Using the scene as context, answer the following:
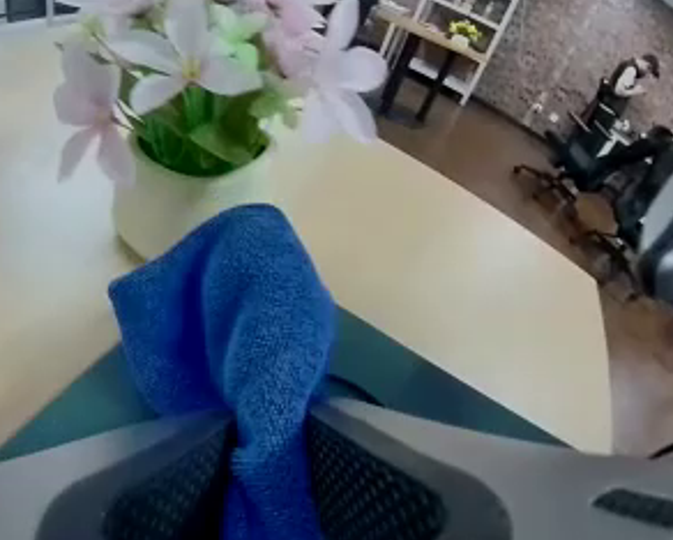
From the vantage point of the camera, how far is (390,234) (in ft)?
1.15

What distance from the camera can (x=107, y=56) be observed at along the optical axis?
11.3 cm

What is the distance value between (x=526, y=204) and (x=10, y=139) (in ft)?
9.83

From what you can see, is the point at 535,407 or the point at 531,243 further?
the point at 531,243

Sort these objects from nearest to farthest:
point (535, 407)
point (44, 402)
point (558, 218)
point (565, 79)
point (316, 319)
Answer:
point (316, 319)
point (44, 402)
point (535, 407)
point (558, 218)
point (565, 79)

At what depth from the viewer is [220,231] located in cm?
11.7

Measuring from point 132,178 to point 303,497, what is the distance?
14.4 cm

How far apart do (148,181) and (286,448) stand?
0.16 metres

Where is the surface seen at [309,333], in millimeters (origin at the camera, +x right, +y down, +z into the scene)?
(-8, 20, 111)

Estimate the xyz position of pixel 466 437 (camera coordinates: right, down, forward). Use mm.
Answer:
(33, 42, 85)

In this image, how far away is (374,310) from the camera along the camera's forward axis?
279 millimetres

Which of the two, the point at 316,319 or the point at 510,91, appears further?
the point at 510,91

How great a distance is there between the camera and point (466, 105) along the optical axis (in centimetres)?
393.3

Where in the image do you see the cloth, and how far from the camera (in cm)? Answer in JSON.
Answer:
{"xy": [233, 335], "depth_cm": 10.6}

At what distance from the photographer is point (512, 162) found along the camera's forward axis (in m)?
3.13

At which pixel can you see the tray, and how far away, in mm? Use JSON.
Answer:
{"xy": [452, 388], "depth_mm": 169}

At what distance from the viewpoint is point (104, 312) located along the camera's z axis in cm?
18.5

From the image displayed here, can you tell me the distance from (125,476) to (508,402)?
28.4cm

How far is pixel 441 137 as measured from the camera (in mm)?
2855
